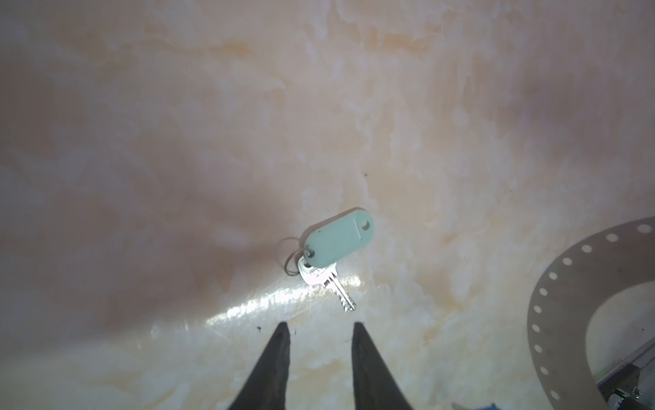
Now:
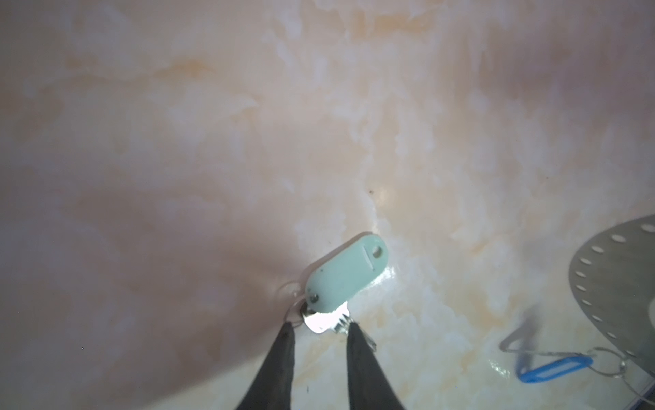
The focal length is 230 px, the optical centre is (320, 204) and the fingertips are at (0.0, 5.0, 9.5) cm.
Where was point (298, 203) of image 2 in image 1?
[307, 173]
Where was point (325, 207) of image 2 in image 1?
[328, 180]
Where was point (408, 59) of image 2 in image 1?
[408, 72]
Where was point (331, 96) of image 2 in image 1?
[343, 91]
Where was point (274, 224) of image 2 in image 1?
[286, 187]
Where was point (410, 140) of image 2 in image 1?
[402, 139]
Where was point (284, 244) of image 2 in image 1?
[291, 205]
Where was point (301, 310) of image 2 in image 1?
[298, 263]
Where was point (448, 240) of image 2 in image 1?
[423, 227]
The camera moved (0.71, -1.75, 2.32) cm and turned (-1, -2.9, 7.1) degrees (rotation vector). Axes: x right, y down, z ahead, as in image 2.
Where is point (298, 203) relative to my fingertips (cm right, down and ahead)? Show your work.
In image 1: (307, 173)
Lens distortion: small, but non-square pixels can throw off triangulation
Estimated depth: about 10.7 cm
Right of the camera = (x - centre x) * depth / focal length = (298 - 320) * 10.7 / 230 = -1.0 cm
Down from the camera = (y - centre y) * depth / focal length = (203 - 204) * 10.7 / 230 = 0.0 cm
From the fingertips = (right, down, depth) - fingertips = (-1.0, 0.0, 10.7) - (0.0, 5.0, 9.5) = (-1.0, -5.0, 1.2) cm
Is that point where the fingertips would close? no
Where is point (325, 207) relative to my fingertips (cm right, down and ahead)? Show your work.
In image 1: (328, 180)
Lens distortion: small, but non-square pixels can throw off triangulation
Estimated depth: about 11.2 cm
Right of the camera = (x - centre x) * depth / focal length = (325 - 320) * 11.2 / 230 = 0.2 cm
Down from the camera = (y - centre y) * depth / focal length = (207 - 204) * 11.2 / 230 = 0.1 cm
From the fingertips = (right, down, depth) - fingertips = (0.2, 0.1, 11.2) - (0.0, 5.0, 9.5) = (0.2, -4.9, 1.7) cm
Is that point where the fingertips would close? no
